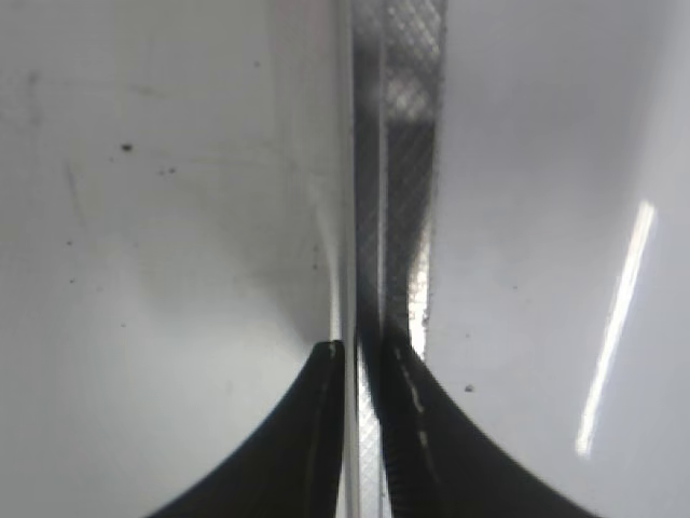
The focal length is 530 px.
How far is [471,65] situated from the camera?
8.0 cm

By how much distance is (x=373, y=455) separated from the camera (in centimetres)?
12.1

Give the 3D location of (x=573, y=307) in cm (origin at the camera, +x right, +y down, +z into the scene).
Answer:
(4.4, 1.3, 10.4)

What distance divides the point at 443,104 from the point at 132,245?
57 millimetres

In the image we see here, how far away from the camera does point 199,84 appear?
79 millimetres

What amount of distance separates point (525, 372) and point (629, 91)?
0.191ft

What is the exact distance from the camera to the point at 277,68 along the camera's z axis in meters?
0.079

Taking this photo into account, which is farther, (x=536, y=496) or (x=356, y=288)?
(x=356, y=288)

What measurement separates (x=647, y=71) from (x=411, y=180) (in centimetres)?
4.0

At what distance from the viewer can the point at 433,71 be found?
0.081 metres

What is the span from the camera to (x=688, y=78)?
85 mm

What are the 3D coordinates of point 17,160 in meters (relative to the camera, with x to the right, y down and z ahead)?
(-0.051, -0.013, 0.083)

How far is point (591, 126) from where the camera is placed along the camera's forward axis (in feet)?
0.283

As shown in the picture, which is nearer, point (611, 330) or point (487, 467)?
point (487, 467)

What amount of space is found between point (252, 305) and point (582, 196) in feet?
0.203

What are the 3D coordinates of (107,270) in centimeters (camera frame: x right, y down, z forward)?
(-4.1, 0.5, 9.3)

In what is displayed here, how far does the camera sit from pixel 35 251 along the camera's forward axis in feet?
0.296

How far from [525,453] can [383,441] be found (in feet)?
0.118

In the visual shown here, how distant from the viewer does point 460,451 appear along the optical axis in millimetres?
76

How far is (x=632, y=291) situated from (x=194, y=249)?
0.271 feet
